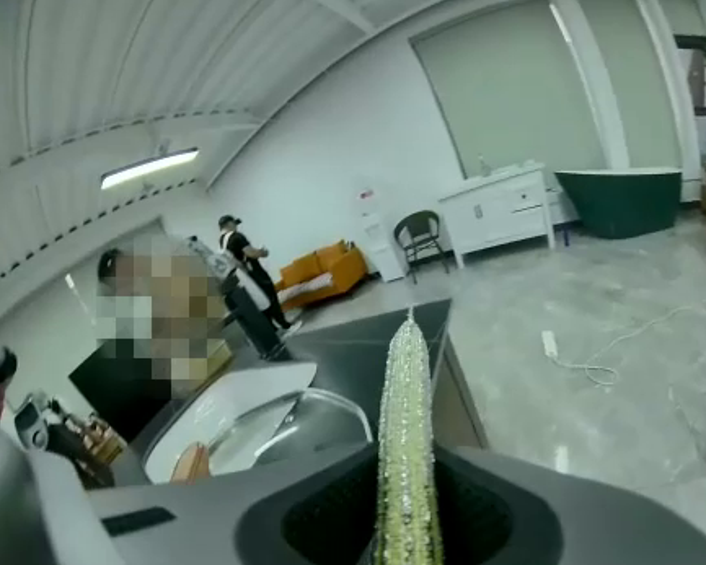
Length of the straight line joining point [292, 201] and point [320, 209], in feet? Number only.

1.7

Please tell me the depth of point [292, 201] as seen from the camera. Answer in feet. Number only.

12.4

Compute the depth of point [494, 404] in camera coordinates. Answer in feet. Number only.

2.8

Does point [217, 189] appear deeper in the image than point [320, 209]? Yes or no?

yes

